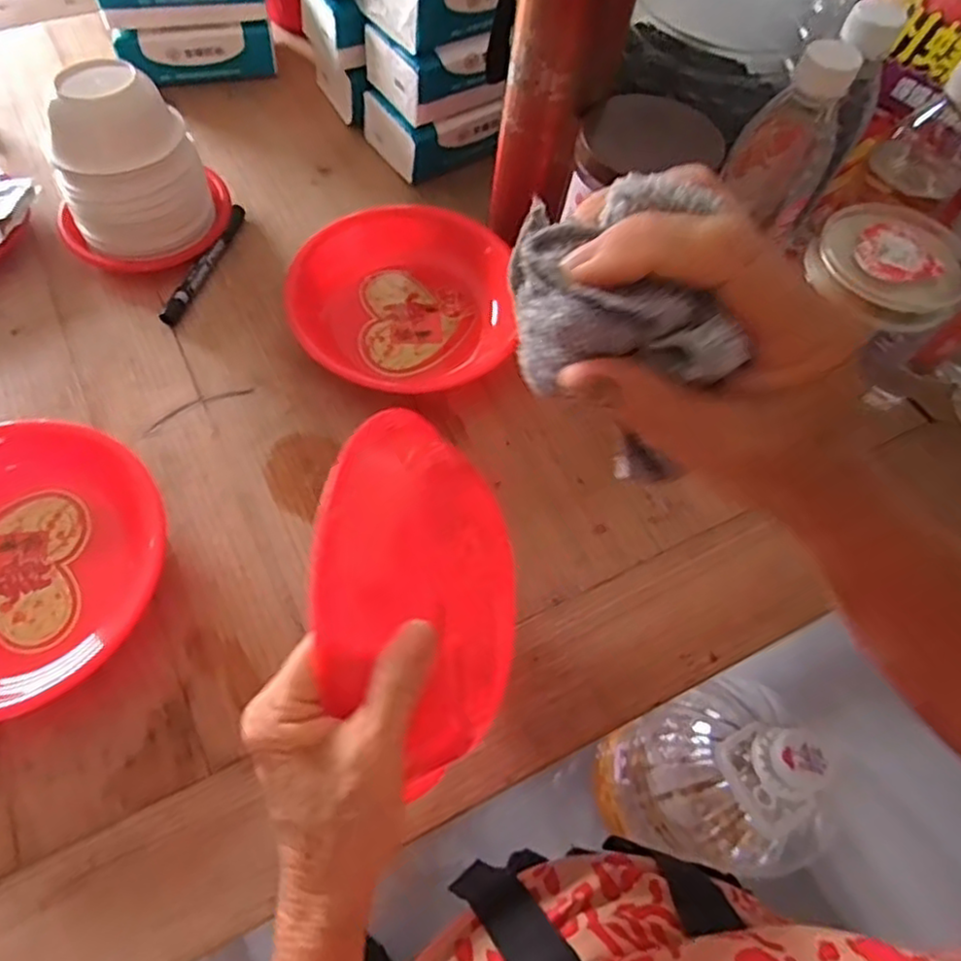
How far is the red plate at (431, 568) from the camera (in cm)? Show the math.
Opposite edges: (409, 410), (409, 802)
Actual span across the line of sight: about 18.9 cm
Span in the image = 802 - 410 = 392 px
Focal length: about 700 px
Depth = focal length * actual span / span in the image = 700 * 18.9 / 392 = 33.7 cm
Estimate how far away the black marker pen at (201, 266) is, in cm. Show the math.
Opposite edges: (243, 208), (165, 324)
Actual span across the line of sight: about 11.9 cm
Span in the image = sqrt((243 - 165)^2 + (324 - 208)^2) = 140 px
Depth = focal length * actual span / span in the image = 700 * 11.9 / 140 = 59.5 cm
